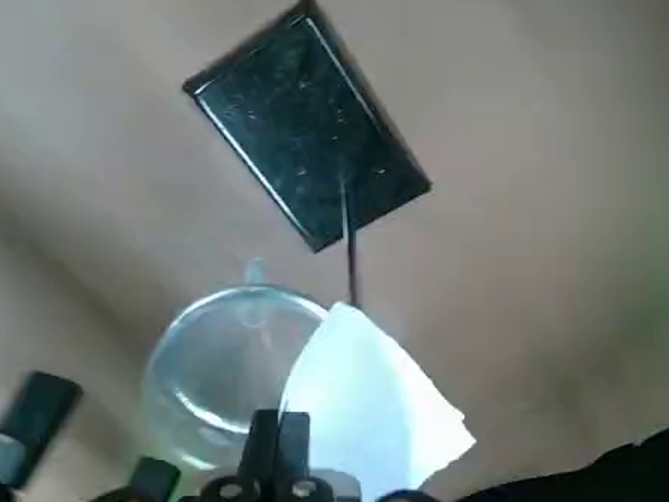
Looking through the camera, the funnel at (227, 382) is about 24.8 cm away.
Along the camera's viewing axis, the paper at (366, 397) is 17.3 cm out.
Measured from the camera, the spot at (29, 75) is 48.9 cm away.
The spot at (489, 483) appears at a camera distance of 81.3 cm.
